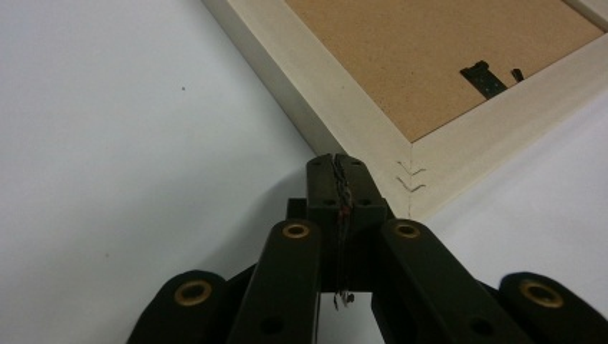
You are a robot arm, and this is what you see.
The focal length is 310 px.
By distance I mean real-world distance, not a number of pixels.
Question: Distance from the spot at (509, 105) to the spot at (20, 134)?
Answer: 24.4 centimeters

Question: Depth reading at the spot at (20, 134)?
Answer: 13.2 centimeters

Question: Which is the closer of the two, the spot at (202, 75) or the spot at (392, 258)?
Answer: the spot at (392, 258)

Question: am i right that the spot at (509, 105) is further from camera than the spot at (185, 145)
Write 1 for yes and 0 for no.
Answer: 1

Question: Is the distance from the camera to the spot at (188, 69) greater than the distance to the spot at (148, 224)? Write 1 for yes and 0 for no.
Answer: 1

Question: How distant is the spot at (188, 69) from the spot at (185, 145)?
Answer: 4.6 centimeters

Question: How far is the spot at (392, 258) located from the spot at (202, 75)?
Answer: 13.7 centimeters

